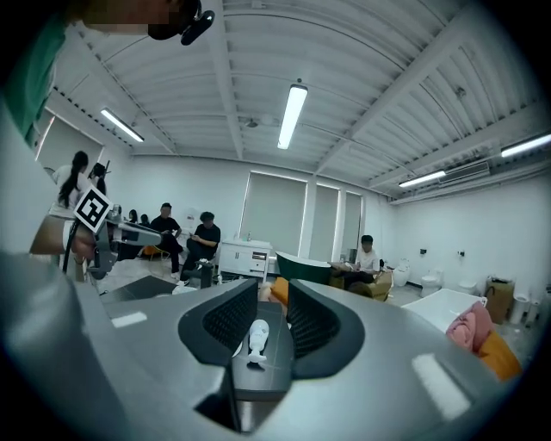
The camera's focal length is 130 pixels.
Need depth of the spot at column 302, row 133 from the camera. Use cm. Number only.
208

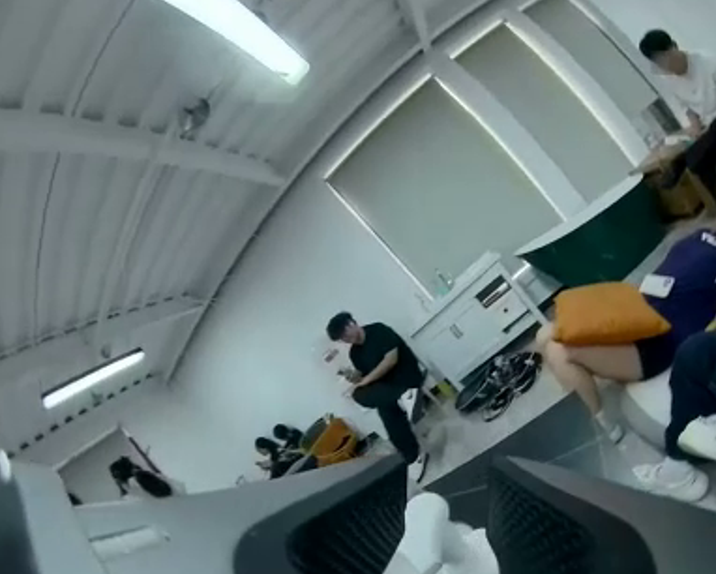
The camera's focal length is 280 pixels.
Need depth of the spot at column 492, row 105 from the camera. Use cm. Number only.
223

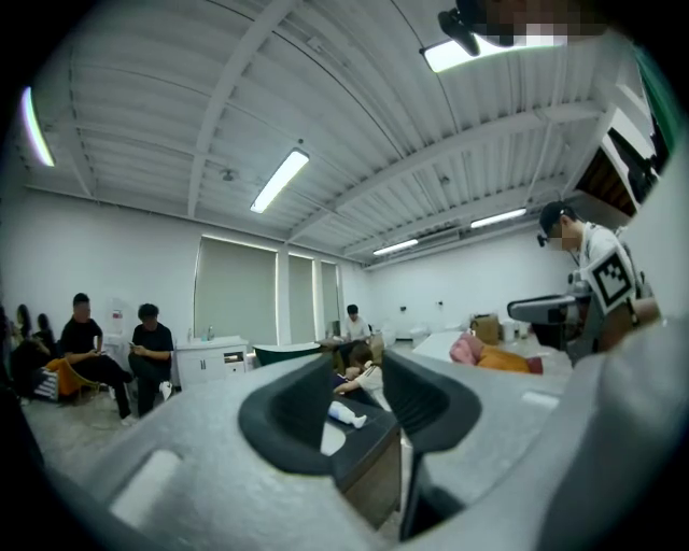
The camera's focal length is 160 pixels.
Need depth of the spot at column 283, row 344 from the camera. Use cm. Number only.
291

